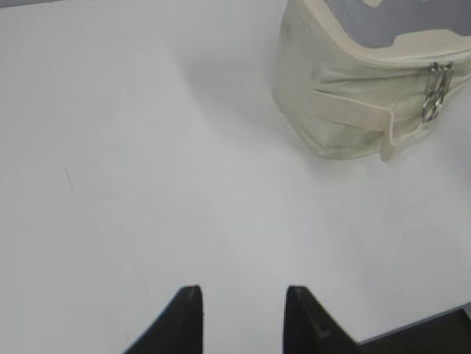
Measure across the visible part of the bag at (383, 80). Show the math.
True size ≈ 18.4 cm
Endpoints: (275, 80), (468, 80)
Apparent size = 468 - 275 = 193 px
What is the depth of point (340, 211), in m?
0.41
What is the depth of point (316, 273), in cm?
37.5
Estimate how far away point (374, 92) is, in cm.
37.8
